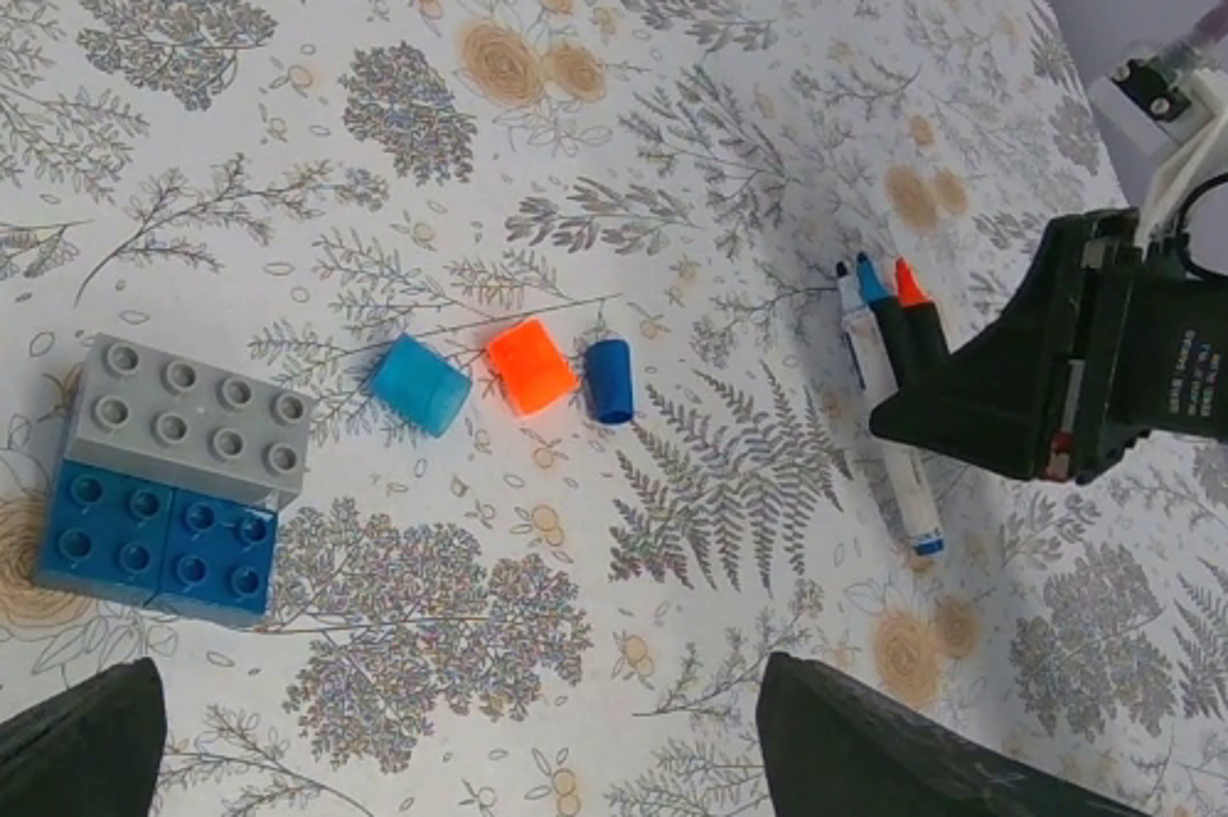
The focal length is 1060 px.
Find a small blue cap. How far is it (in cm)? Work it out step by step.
Pixel: (611, 353)
Edges: (605, 341), (612, 424)
Size in the image = √((612 − 605)² + (424 − 341)²) = 83 px
Real size ≈ 3.4 cm
Depth = focal length × real size ÷ size in the image = 1060 × 3.4 ÷ 83 = 43.4 cm
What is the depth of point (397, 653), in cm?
34.9
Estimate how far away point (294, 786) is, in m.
0.321
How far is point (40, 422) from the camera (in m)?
0.311
